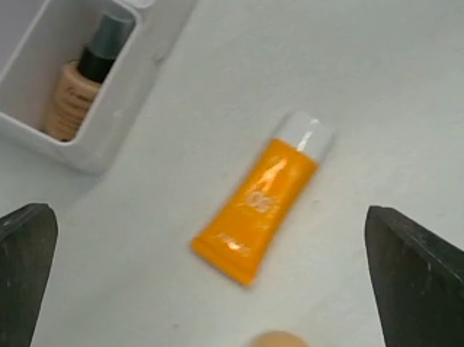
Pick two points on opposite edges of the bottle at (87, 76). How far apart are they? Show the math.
Actual span: about 2.5 cm
Edges: (66, 64), (100, 83)
Span in pixels = sqrt((100 - 66)^2 + (83 - 64)^2) = 39 px
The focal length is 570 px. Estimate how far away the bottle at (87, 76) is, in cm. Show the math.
Distance = focal length * actual span / span in pixels = 570 * 2.5 / 39 = 36.5 cm
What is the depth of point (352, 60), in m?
0.410
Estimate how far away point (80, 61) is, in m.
0.346
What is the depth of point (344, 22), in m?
0.420
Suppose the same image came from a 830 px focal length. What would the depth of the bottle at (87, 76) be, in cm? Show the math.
Distance = focal length * actual span / span in pixels = 830 * 2.5 / 39 = 53.2 cm
